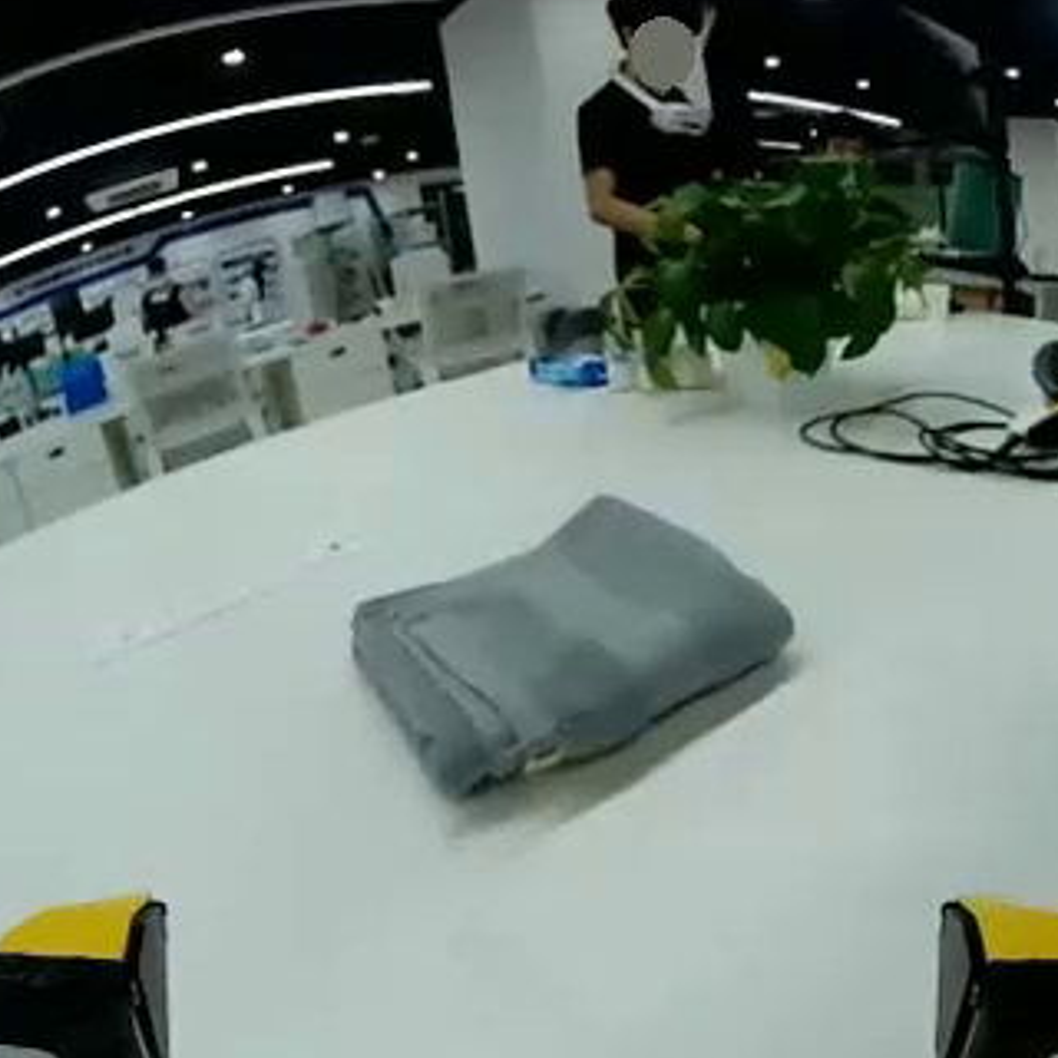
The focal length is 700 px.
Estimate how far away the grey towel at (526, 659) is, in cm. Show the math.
Actual size ≈ 19.6 cm
Opposite edges: (392, 720), (736, 566)
Size in pixels = √((736 - 392)² + (720 - 566)²) = 377 px
Distance = focal length × actual size / size in pixels = 700 × 19.6 / 377 = 36.4 cm
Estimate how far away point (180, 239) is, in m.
4.931
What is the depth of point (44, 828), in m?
0.301
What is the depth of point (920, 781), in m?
0.278
